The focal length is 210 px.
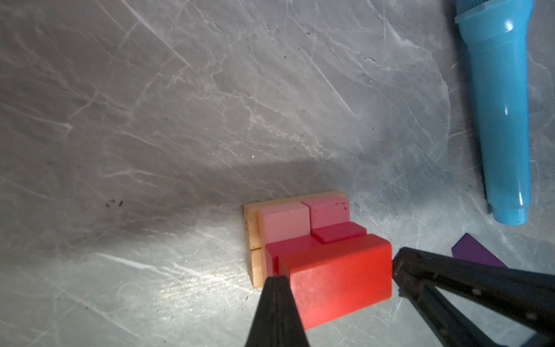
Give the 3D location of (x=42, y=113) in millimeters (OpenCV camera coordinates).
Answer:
(-120, -29, 105)

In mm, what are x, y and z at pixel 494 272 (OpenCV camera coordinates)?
(98, 42, 95)

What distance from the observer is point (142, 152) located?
0.122m

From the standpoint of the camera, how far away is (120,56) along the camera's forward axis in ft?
0.374

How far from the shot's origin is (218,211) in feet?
0.457

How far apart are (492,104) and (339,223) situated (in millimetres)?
191

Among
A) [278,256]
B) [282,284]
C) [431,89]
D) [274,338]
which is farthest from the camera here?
[431,89]

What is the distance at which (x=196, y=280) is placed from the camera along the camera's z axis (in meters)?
0.139

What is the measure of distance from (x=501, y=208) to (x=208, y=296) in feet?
0.975

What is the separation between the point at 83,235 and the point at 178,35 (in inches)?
4.70

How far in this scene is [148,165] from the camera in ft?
0.405

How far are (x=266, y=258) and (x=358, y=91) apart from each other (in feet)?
0.452

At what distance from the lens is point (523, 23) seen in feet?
0.545

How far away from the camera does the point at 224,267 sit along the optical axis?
14.4 centimetres

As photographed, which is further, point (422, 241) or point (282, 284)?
point (422, 241)

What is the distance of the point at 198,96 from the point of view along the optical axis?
5.08 inches

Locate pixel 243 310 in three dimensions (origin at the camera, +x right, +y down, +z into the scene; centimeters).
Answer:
(-2.4, 9.2, 15.2)

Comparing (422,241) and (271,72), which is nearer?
(271,72)

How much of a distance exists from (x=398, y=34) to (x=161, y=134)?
20.3cm

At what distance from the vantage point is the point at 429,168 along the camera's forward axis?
20.3 cm

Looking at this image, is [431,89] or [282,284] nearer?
[282,284]

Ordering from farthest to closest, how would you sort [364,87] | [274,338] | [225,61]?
[364,87], [225,61], [274,338]

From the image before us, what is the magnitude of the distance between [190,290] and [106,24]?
0.502 feet
